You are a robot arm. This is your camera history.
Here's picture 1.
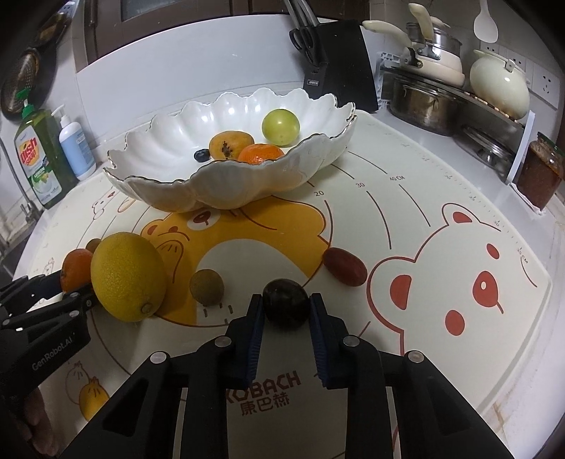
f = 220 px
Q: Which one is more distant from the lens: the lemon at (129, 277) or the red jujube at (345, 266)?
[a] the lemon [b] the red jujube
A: b
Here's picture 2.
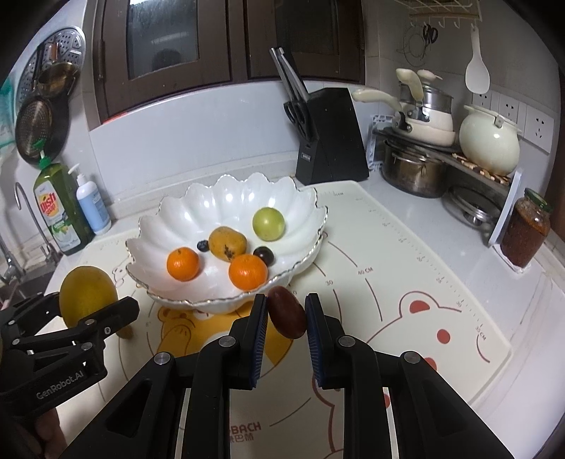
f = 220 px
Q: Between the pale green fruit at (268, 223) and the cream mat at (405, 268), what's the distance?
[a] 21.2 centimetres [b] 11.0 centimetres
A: a
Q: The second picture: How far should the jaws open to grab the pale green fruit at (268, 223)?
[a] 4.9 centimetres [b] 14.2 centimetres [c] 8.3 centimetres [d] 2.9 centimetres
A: a
